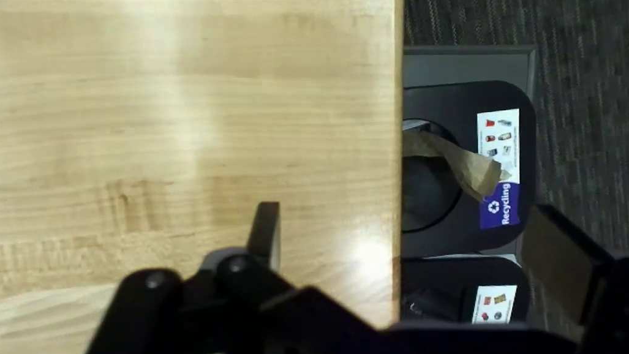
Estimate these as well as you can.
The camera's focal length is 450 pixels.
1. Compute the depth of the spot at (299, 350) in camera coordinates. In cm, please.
roughly 8.6 cm
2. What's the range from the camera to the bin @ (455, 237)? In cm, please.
roughly 80.2 cm
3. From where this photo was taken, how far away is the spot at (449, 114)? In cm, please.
roughly 75.3 cm
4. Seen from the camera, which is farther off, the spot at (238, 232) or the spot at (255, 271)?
the spot at (238, 232)
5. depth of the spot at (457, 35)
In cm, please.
roughly 128.9 cm
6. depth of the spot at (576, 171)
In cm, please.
roughly 147.2 cm
